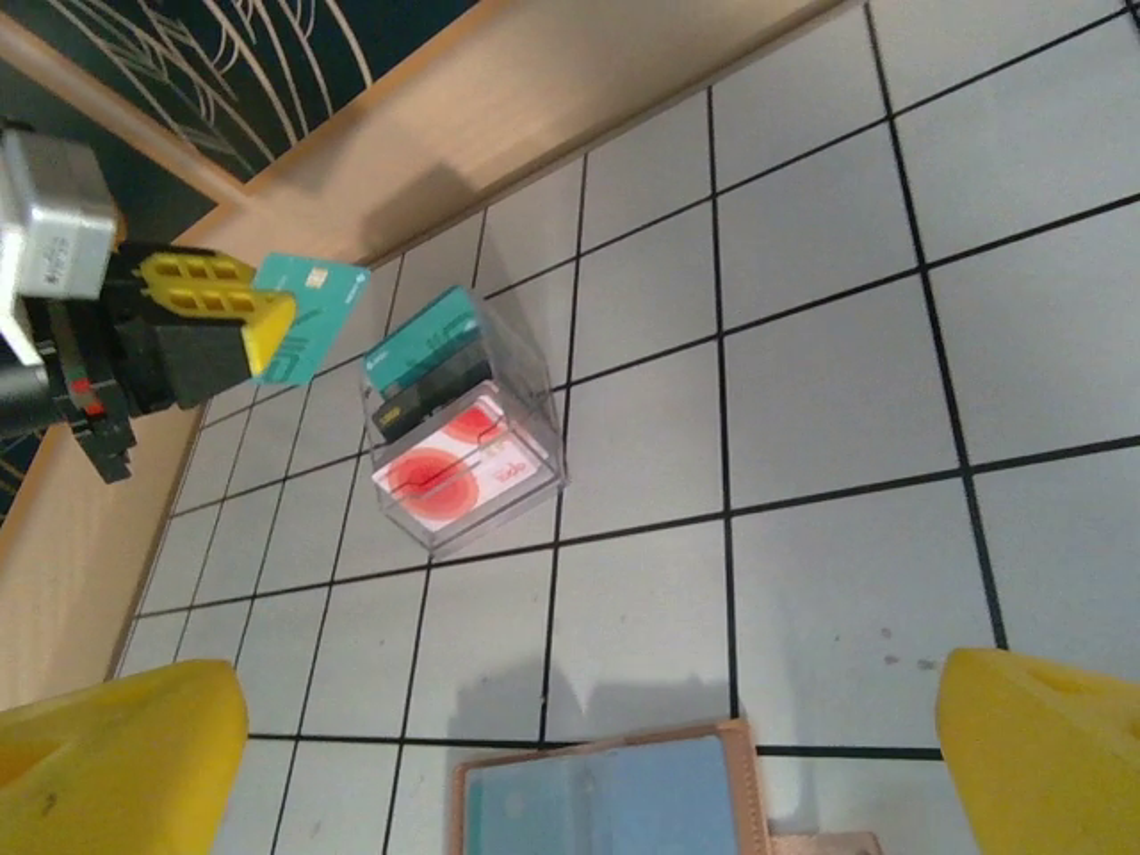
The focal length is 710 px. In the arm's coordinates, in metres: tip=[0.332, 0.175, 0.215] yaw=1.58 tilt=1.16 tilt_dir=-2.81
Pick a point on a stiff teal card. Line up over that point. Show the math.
Stiff teal card: at (321, 307)
Where the gripper would land: (954, 813)
Offset right in the image: about -0.192 m
Offset up in the image: about 0.223 m
Image right, in the arm's axes = (cos(yaw), sin(yaw)) = (cos(1.58), sin(1.58)) = (-0.009, 1.000)
Image up, in the arm's axes = (-sin(yaw), cos(yaw)) = (-1.000, -0.009)
Move = offset right * image right + offset up * image up = -0.192 * (-0.009, 1.000) + 0.223 * (-1.000, -0.009) = (-0.221, -0.194) m
Goal = tip + move = (0.332, 0.175) + (-0.221, -0.194) = (0.111, -0.019) m
Length of the move = sqrt((-0.221)^2 + (-0.194)^2) = 0.294 m
Lined up already (within 0.02 m)? 0.294 >= 0.02, so no
